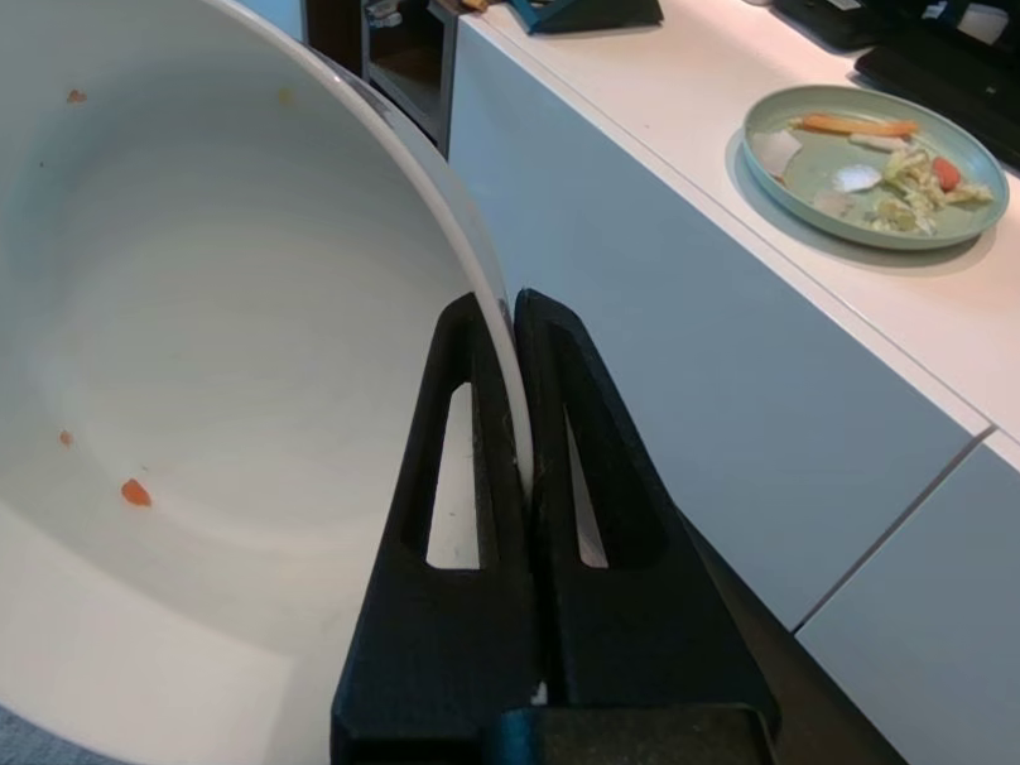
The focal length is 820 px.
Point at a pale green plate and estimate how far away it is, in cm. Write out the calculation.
Location: (830, 153)
Edges: (744, 130), (1005, 208)
Span in the image = √((1005 − 744)² + (208 − 130)²) = 272 px
True span ≈ 19.6 cm
Depth = focal length × true span ÷ span in the image = 820 × 19.6 ÷ 272 = 59.1 cm
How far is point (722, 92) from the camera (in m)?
0.713
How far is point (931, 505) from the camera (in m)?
0.528
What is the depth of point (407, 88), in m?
0.953
